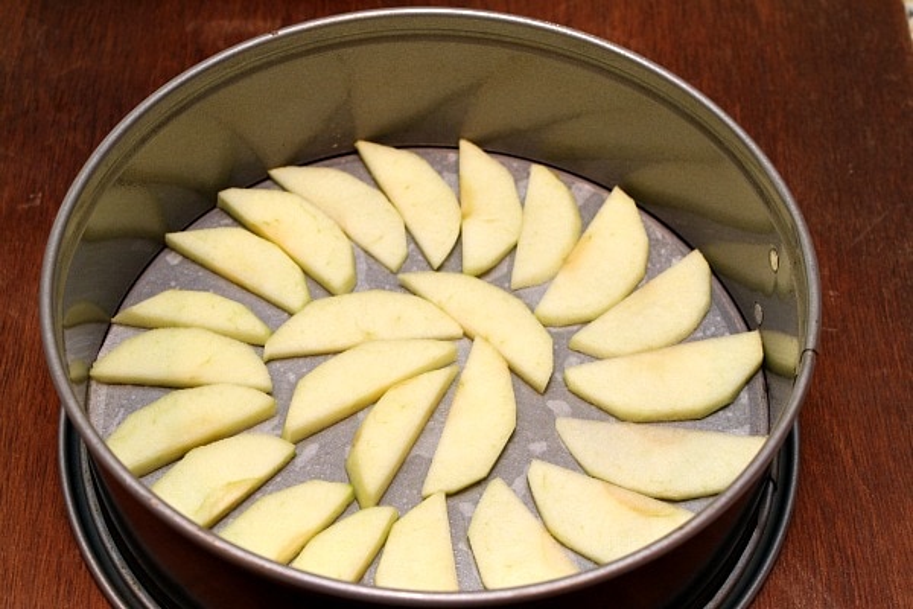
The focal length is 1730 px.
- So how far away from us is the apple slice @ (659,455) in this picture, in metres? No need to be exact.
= 0.56
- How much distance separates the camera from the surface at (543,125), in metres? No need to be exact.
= 0.64
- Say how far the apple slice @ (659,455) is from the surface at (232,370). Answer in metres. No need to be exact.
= 0.14
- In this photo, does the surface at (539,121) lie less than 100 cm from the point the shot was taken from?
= Yes
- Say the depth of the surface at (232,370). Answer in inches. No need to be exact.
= 23
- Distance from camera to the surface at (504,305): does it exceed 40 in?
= No
